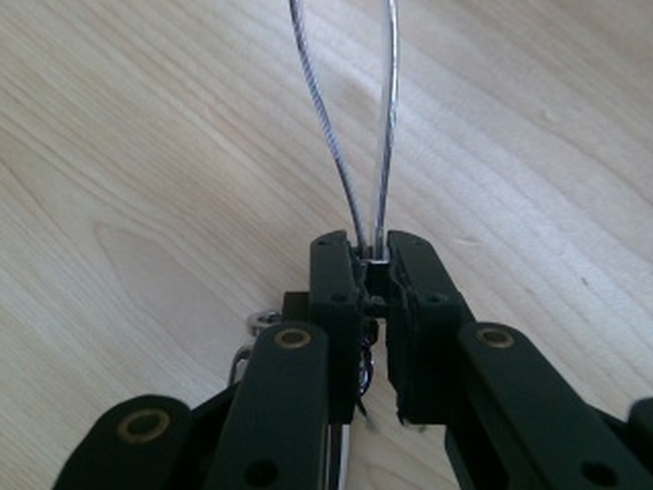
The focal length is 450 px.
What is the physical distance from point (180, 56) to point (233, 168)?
0.043m

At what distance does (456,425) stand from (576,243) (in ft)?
0.302

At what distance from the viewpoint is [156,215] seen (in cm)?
15.6

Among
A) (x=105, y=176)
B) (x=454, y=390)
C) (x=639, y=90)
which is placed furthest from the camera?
(x=105, y=176)

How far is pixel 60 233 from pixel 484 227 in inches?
5.83

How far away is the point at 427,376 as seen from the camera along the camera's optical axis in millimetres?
80

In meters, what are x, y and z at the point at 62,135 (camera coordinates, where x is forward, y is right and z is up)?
(0.158, -0.094, 0.039)

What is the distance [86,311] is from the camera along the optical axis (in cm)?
16.0

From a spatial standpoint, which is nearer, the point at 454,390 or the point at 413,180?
the point at 454,390

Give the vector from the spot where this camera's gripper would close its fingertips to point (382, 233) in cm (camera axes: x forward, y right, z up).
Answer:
(3.0, 0.8, 1.0)

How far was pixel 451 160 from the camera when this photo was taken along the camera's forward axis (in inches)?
5.67

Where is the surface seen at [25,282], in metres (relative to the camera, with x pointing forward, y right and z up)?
(0.162, -0.110, -0.014)

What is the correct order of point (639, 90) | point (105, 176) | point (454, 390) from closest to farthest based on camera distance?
point (454, 390) < point (639, 90) < point (105, 176)

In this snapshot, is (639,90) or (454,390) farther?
(639,90)

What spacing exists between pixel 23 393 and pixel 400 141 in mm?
163

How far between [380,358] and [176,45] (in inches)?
4.97

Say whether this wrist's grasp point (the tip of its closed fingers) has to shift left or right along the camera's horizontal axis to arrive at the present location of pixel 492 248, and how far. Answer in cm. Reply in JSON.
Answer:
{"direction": "right", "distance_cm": 4.4}

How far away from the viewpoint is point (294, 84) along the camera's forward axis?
0.488 feet

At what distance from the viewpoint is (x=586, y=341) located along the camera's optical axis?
14.2cm

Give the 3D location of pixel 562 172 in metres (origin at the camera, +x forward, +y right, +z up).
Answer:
(0.140, 0.075, 0.023)

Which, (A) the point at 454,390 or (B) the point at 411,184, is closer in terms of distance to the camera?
(A) the point at 454,390

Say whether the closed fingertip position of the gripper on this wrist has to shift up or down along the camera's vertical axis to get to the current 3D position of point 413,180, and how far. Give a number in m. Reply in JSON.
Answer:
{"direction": "up", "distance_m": 0.028}

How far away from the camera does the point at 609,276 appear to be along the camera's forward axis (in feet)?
0.460

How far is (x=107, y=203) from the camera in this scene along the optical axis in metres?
0.158

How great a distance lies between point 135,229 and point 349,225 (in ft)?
0.248

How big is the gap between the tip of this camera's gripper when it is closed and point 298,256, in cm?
4.3

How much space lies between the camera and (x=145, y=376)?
0.158 metres
